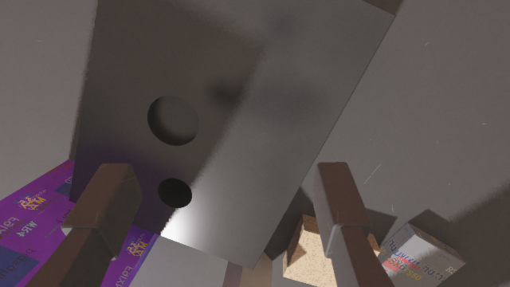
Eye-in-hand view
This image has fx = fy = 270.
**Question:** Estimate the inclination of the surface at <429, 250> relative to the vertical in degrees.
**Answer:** around 90°

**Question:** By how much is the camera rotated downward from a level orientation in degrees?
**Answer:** around 67°

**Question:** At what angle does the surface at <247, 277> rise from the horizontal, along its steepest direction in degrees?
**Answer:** around 90°

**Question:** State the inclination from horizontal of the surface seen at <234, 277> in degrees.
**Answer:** around 90°

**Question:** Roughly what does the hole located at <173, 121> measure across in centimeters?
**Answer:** around 3 cm

